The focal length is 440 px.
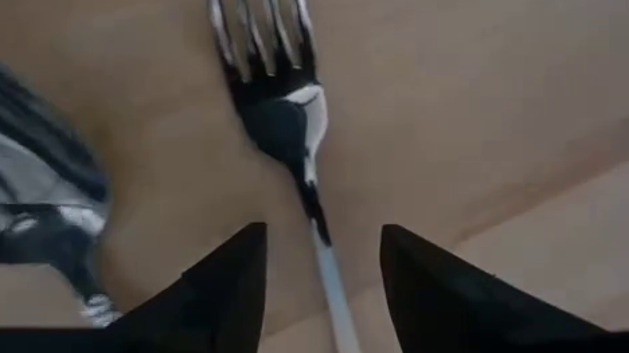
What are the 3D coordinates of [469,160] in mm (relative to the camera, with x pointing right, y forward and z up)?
(44, 128, 5)

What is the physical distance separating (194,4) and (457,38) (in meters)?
0.067

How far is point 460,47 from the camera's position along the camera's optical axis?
115 millimetres

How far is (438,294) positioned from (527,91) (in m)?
0.076

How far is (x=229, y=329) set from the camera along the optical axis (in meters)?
0.065

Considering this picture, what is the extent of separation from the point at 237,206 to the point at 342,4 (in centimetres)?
5.7

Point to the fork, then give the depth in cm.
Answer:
(285, 126), 10.7 cm

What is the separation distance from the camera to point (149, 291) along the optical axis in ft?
0.380

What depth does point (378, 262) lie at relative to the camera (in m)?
0.129

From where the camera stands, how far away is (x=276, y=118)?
10.6 cm

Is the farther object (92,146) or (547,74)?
(547,74)

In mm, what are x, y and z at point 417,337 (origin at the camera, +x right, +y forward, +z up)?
(20, 85, -31)

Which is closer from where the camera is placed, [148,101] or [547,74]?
[148,101]

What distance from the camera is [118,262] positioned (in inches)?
4.39

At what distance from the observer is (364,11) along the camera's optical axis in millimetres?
107

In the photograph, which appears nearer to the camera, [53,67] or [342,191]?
[53,67]

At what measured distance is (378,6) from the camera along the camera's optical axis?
10.7cm

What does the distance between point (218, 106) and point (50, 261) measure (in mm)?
54
